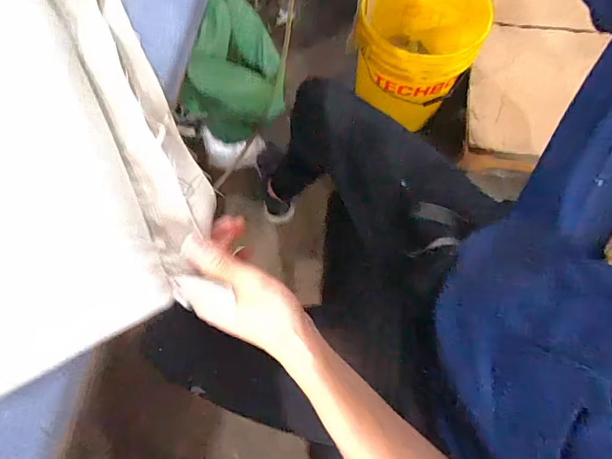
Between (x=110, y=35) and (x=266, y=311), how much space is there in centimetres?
34.0

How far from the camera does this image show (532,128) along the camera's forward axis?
1113mm

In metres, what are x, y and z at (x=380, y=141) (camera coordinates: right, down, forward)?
(0.233, -0.285, 1.265)

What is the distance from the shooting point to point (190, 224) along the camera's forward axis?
0.34 meters

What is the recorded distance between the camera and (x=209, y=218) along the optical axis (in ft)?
1.19

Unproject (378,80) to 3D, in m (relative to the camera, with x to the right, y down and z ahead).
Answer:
(0.195, -0.413, 1.076)

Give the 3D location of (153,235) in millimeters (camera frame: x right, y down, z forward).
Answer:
(-131, 5, 331)

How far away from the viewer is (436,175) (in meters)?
1.25

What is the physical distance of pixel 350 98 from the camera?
1.24 meters

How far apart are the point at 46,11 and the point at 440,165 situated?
111.3cm

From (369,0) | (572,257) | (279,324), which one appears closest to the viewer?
(572,257)

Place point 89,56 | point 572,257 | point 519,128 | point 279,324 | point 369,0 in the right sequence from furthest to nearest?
point 519,128 > point 369,0 > point 89,56 > point 279,324 > point 572,257

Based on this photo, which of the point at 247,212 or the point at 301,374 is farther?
the point at 247,212

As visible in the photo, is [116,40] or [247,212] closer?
[116,40]

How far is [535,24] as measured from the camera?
1258mm

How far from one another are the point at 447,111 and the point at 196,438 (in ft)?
3.76

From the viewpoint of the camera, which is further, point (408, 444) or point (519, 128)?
point (519, 128)

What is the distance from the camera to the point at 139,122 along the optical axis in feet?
1.15

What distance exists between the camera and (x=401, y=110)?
1.25 metres

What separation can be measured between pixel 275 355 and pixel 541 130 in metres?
1.08

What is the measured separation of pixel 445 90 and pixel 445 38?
0.23m

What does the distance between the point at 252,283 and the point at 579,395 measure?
215 mm

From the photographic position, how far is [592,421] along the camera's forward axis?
216mm
